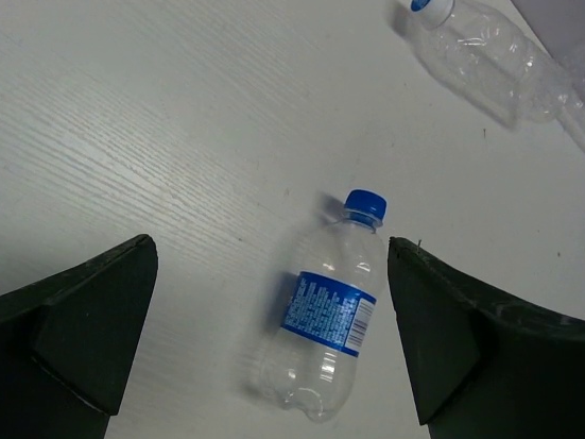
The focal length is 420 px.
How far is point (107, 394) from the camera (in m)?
0.110
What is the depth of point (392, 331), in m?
0.369
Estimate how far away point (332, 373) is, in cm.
26.7
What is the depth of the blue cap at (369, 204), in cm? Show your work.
Actual size: about 3.0 cm
Endpoints: (347, 196), (386, 211)
Size in pixels = sqrt((386 - 347)^2 + (211 - 196)^2) = 42 px
Distance = focal length * actual size / size in pixels = 420 * 3.0 / 42 = 30.0 cm
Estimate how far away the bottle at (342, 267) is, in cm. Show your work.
Actual size: about 15.6 cm
Endpoints: (296, 407), (368, 191)
Size in pixels = sqrt((368 - 296)^2 + (407 - 191)^2) = 228 px
Distance = focal length * actual size / size in pixels = 420 * 15.6 / 228 = 28.7 cm
